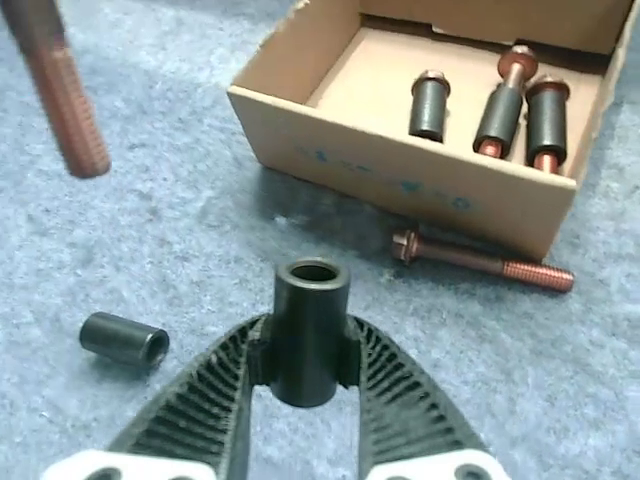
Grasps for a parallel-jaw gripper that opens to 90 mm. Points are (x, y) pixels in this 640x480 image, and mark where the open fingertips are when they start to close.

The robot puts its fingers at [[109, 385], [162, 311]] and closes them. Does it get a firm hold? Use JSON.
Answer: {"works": true}

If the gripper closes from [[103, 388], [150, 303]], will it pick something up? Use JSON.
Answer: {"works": true}

